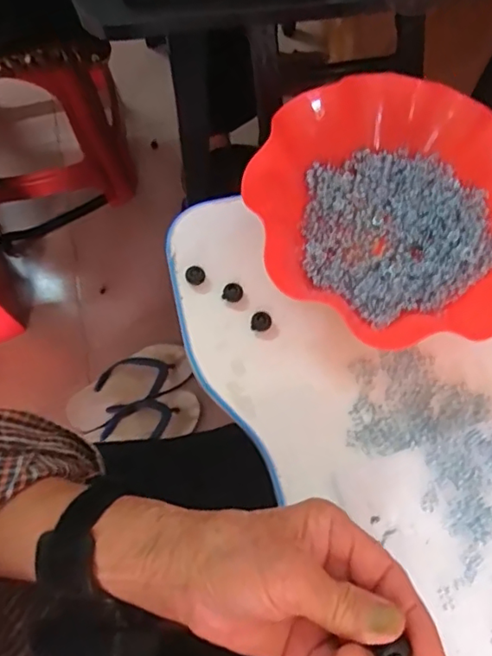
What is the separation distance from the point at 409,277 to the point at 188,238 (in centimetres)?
18.2

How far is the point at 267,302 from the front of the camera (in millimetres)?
437

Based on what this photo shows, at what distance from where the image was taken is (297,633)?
0.295 metres

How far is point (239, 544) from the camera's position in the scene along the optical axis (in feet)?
0.918

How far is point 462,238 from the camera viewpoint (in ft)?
1.403

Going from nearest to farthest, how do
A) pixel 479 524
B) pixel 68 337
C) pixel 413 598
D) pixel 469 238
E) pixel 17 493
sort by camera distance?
pixel 413 598 < pixel 17 493 < pixel 479 524 < pixel 469 238 < pixel 68 337

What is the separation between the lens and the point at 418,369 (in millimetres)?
418

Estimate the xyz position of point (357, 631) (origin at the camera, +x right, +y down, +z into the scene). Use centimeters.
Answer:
(5.2, 13.9, 26.5)

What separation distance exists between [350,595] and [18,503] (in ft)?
0.616

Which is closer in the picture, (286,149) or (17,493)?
(17,493)

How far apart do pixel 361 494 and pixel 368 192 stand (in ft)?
0.799

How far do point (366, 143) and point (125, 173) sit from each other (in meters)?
0.803

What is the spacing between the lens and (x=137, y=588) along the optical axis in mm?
304

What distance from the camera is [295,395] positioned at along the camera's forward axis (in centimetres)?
41.5

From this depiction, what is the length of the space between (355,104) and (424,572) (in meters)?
0.360

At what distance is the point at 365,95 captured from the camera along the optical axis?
1.465 ft

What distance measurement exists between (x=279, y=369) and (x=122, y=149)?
874 mm

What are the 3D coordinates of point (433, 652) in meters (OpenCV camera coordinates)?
(0.088, 0.150, 0.265)

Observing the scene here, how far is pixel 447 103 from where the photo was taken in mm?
438

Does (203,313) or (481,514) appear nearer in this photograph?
(481,514)

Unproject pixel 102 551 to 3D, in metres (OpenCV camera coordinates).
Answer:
(-0.075, 0.118, 0.308)

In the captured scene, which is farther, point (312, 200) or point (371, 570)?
point (312, 200)

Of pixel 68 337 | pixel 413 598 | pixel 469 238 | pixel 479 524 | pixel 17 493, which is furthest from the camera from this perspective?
pixel 68 337
